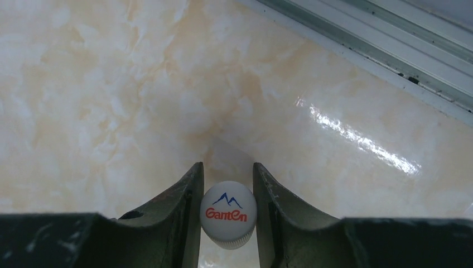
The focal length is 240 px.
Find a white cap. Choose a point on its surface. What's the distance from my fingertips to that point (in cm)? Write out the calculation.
Where the fingertips would meet: at (230, 169), depth ≈ 14.9 cm
White cap: at (228, 202), depth ≈ 11.6 cm
Ahead = object depth - fingertip depth = 11.6 - 14.9 = -3.3 cm
Right of the fingertips ≈ 0.0 cm
Down from the fingertips ≈ 1.2 cm
Straight-line distance = sqrt(ahead^2 + right^2 + down^2) = sqrt((-3.3)^2 + 0.0^2 + 1.2^2) = 3.5 cm
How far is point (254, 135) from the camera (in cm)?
15.2
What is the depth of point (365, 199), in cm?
14.1
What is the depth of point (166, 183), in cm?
16.5
